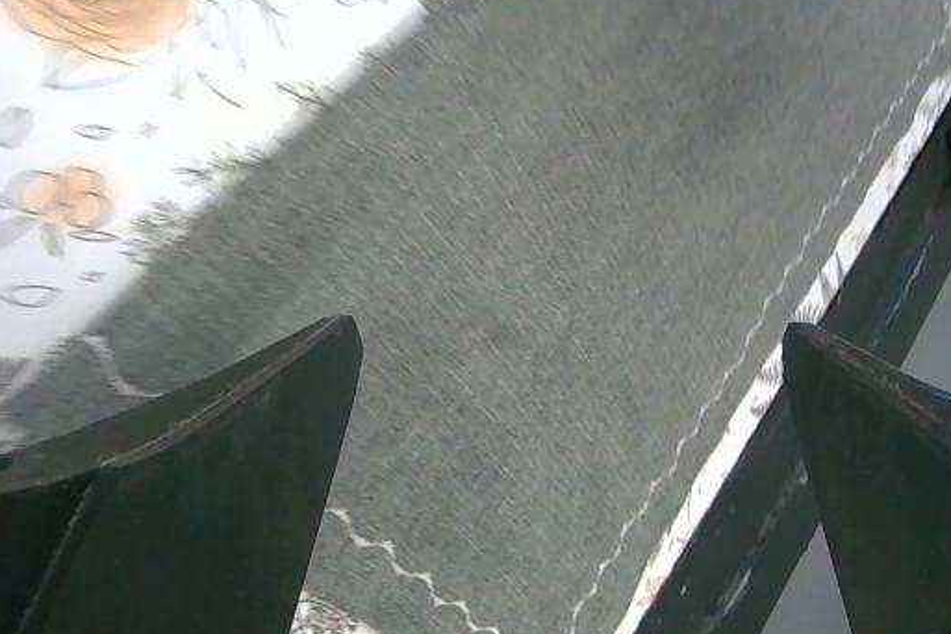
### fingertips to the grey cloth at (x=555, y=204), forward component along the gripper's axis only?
9.8 cm

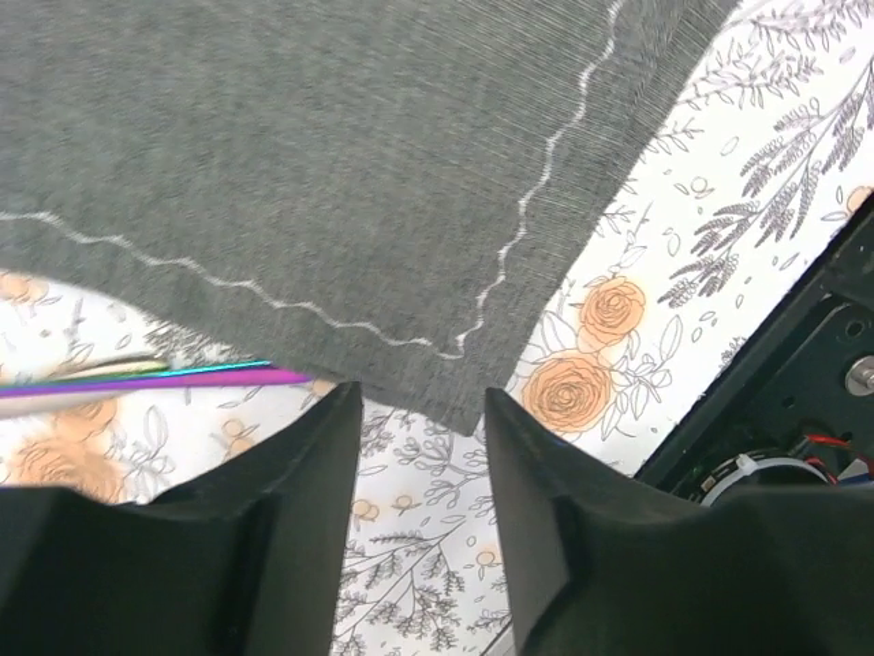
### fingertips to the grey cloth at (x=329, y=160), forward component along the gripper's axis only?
8.4 cm

